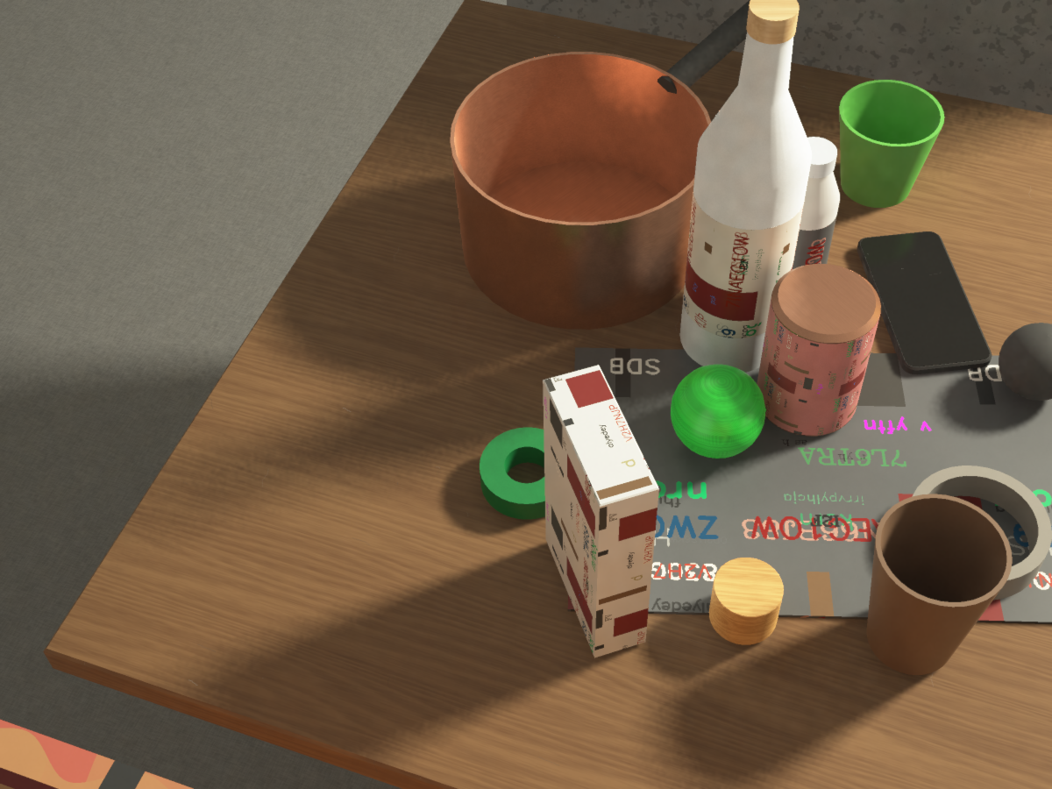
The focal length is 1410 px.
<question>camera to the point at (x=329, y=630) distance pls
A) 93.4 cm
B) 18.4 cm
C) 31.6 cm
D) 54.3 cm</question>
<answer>A</answer>
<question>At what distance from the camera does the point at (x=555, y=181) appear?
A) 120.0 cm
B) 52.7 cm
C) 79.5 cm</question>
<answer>A</answer>
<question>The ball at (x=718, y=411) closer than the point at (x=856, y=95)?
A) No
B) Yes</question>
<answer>B</answer>
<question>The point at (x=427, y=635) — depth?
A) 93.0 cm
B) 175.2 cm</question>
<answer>A</answer>
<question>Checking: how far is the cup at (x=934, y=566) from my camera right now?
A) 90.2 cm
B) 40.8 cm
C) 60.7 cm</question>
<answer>A</answer>
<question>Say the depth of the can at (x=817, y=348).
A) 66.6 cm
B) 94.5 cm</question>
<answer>B</answer>
